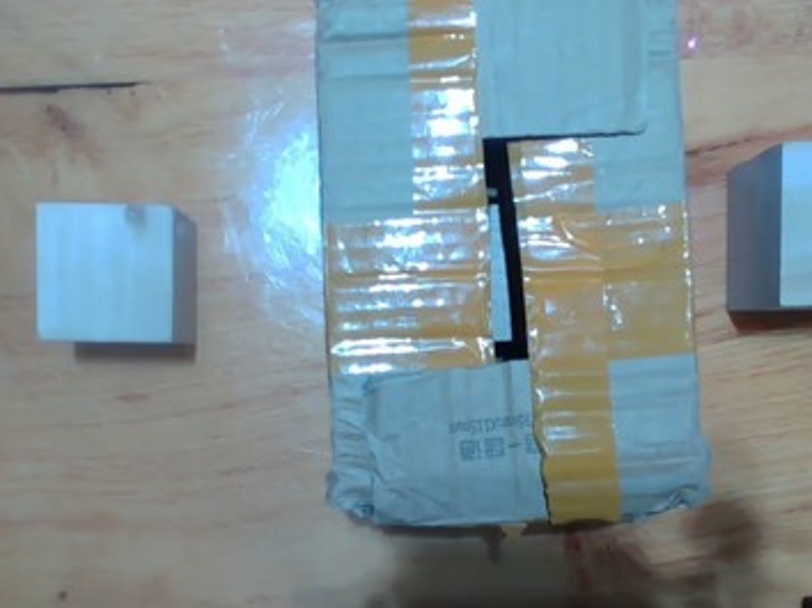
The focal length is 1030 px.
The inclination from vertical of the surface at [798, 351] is 90 degrees.
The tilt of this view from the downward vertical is 3 degrees.
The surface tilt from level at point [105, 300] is 0 degrees.
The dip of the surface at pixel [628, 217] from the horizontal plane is 2 degrees.
